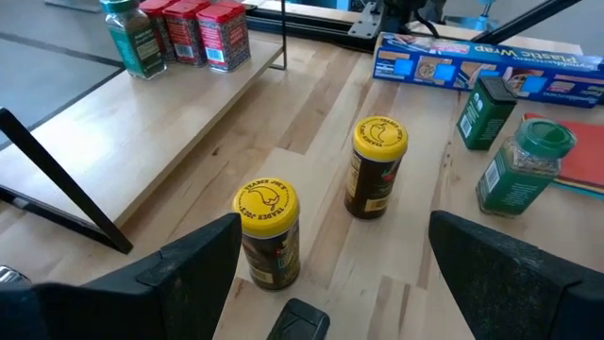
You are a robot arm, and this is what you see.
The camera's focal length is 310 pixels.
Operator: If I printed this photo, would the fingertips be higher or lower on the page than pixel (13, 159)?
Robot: Lower.
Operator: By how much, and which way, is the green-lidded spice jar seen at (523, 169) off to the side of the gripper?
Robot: Right: 7.8 inches.
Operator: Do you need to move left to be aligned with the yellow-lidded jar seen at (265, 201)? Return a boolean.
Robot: True
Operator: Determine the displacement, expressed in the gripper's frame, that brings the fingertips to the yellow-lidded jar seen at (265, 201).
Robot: Left: 1.5 inches, then down: 1.5 inches, then forward: 4.1 inches.
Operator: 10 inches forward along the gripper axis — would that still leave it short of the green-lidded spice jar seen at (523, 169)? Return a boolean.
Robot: False
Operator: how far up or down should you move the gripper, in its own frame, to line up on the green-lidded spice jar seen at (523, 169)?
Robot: Down: 1.5 inches.
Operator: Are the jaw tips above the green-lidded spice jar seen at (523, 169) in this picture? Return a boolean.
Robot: False.
